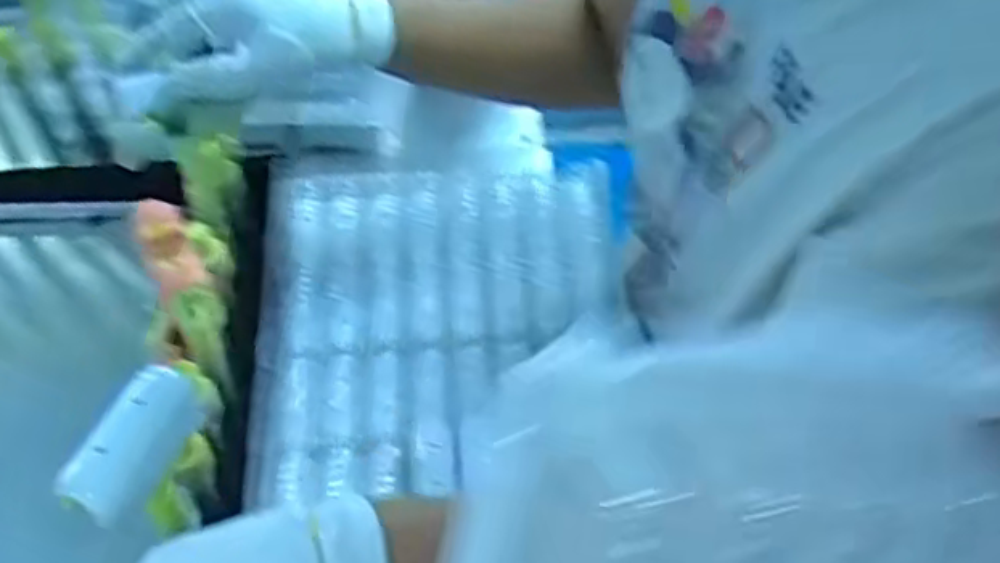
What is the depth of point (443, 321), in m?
0.748
